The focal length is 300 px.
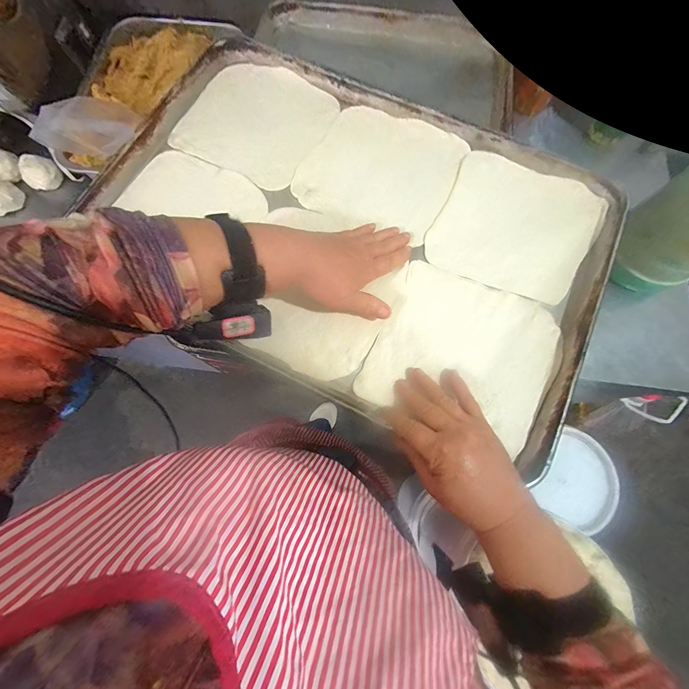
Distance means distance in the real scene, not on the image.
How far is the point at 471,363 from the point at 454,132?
12.57 inches

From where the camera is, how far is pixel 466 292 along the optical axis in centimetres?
36.3

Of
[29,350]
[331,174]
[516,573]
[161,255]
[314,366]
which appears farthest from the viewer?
[331,174]

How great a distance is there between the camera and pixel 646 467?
1.264m

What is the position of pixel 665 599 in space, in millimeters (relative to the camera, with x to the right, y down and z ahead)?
(1207, 958, 1142)

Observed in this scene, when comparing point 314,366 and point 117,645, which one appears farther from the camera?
point 314,366

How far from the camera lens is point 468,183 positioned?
39.5cm

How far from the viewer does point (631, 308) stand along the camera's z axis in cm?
58.5

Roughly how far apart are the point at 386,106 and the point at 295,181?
173 millimetres

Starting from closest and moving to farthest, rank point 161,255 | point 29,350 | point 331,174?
point 29,350, point 161,255, point 331,174

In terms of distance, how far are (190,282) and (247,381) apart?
45.64 inches

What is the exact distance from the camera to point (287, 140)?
0.419 meters

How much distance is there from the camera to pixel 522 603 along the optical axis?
0.237 meters

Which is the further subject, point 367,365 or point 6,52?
point 6,52

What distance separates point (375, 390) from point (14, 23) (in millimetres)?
744

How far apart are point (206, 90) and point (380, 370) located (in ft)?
1.559

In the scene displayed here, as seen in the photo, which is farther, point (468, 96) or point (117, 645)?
point (468, 96)

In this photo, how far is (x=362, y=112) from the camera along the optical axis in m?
0.430

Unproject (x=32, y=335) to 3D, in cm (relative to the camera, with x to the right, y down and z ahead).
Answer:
(-17.7, -0.5, 17.2)

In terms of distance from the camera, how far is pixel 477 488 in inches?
9.85

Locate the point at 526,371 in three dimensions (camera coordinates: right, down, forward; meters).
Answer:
(0.200, 0.029, 0.334)

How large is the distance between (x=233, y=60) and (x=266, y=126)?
12.8 cm

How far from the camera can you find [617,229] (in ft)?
1.198
